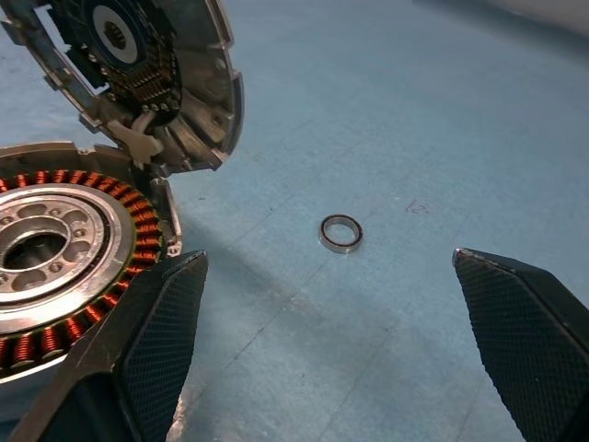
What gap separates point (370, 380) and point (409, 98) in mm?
220

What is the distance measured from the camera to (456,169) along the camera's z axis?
22.3 cm

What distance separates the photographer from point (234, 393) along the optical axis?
12.3 cm

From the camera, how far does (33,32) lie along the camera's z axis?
119 millimetres

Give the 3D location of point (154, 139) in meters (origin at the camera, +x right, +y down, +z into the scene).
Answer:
(-0.047, -0.028, 0.124)

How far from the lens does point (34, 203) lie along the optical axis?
0.127 meters

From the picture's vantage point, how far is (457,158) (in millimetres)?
231

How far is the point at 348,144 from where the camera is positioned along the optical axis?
0.739 feet

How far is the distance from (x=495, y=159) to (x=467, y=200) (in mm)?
55

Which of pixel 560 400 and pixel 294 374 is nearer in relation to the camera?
pixel 560 400

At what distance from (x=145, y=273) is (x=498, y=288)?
79 millimetres

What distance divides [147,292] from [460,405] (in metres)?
0.118

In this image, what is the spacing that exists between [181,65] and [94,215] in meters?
0.063

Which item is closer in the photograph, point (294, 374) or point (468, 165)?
point (294, 374)

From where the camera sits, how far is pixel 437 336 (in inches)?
5.75

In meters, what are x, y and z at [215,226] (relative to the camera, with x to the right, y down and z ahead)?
(-0.035, 0.003, 0.170)

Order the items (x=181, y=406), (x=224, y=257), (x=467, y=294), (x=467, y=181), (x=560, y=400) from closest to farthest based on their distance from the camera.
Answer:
(x=560, y=400) → (x=467, y=294) → (x=181, y=406) → (x=224, y=257) → (x=467, y=181)

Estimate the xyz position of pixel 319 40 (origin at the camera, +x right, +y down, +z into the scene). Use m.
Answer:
(0.027, -0.164, 0.328)

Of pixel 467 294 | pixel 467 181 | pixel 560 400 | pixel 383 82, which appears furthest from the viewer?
pixel 383 82

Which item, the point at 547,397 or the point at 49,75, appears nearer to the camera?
the point at 547,397

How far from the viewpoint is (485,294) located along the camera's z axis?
0.087m

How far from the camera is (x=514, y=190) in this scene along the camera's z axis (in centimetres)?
21.8

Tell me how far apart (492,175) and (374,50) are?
0.171m
